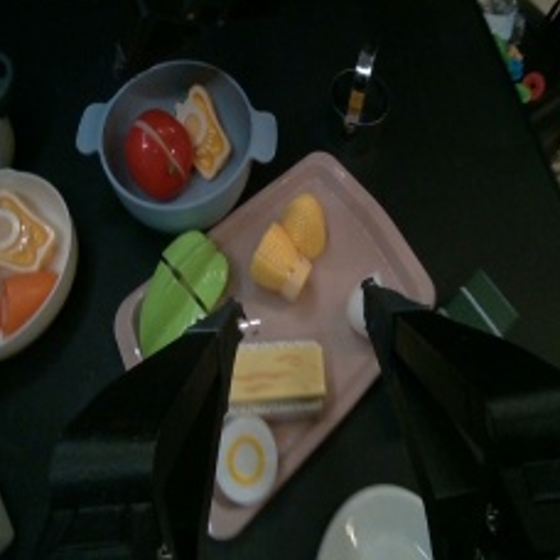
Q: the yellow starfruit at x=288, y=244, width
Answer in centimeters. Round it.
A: Just about 4 cm.
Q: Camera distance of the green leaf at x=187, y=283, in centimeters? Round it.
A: Its depth is about 29 cm.
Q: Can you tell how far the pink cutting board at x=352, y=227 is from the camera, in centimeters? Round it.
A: Estimated at 36 cm.
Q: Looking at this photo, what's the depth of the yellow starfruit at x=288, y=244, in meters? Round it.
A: Roughly 0.32 m.
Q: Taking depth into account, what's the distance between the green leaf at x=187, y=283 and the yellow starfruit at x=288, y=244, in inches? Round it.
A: The distance is about 3 in.
